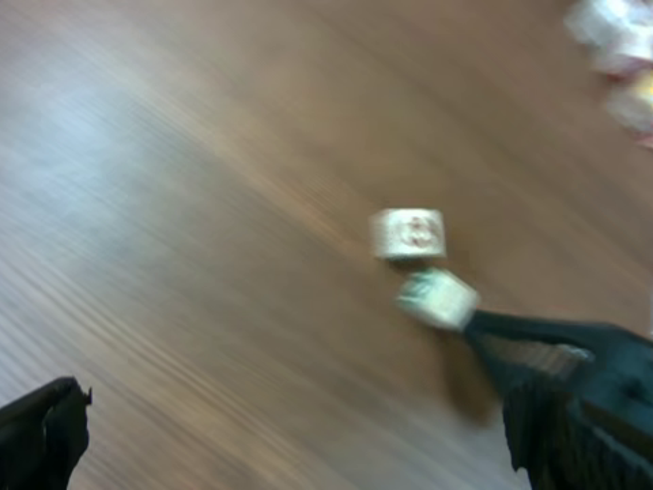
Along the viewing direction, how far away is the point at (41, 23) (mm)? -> 277 mm
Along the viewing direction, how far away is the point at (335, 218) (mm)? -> 313 mm
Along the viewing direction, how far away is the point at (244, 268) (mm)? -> 291 mm
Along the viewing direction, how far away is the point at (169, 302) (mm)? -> 276 mm
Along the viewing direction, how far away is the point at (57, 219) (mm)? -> 265 mm
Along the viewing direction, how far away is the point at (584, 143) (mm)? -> 382 mm
